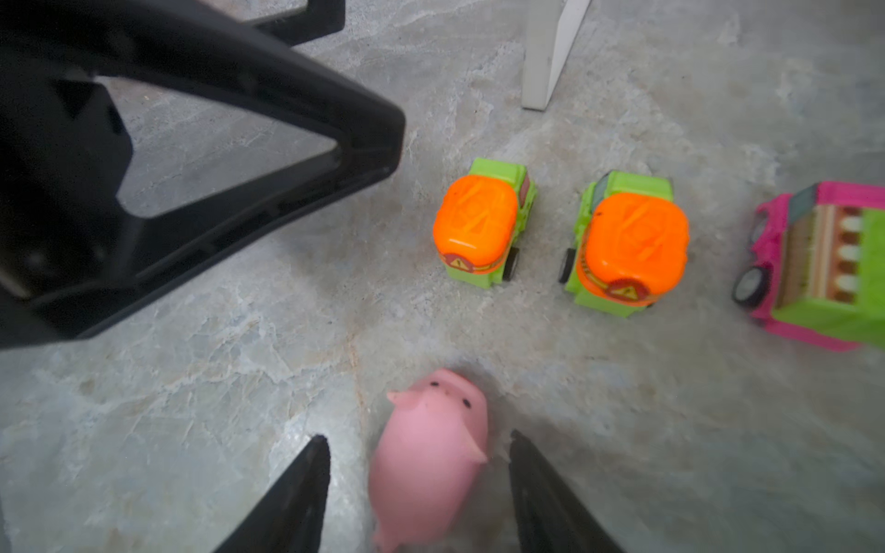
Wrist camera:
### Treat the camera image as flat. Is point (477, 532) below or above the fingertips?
below

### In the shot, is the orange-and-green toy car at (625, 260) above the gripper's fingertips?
yes

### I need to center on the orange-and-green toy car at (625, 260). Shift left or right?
right

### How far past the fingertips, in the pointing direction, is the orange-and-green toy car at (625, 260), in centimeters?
1.6 cm

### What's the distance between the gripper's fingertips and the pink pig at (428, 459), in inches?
0.3 in

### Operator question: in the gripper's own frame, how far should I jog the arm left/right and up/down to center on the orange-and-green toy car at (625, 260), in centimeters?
right by 5.8 cm and up by 5.3 cm

